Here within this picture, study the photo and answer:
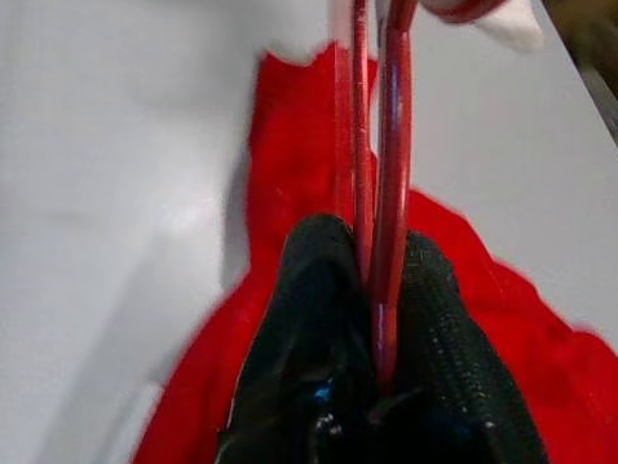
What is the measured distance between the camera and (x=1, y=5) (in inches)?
10.98

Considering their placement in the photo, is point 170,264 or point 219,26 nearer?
point 170,264

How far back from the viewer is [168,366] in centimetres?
24.5

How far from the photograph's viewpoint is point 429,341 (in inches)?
2.41

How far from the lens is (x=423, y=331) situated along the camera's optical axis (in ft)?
0.205

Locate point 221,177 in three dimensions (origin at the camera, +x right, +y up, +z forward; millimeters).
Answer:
(-52, 32, 308)

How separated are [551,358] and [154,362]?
21.6 centimetres

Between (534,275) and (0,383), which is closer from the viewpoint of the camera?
(0,383)

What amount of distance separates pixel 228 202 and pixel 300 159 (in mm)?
53

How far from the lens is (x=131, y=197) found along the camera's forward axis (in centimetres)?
27.2

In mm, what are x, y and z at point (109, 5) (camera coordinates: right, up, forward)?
(-126, 143, 319)

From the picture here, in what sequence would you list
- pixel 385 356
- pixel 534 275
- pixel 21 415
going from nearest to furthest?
pixel 385 356 → pixel 21 415 → pixel 534 275

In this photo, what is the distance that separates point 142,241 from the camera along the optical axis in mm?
265

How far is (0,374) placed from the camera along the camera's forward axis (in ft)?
0.690

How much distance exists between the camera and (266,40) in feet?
1.258

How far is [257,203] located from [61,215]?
10.0 cm

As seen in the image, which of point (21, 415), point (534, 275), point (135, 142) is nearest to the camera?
point (21, 415)

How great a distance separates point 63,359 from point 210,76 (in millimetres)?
198

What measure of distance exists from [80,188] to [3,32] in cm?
9.9

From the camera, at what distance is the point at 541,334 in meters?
0.304

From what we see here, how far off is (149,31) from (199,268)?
0.164m

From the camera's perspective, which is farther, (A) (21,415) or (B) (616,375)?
(B) (616,375)

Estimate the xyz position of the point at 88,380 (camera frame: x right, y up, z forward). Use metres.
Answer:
(-0.094, -0.063, 0.226)
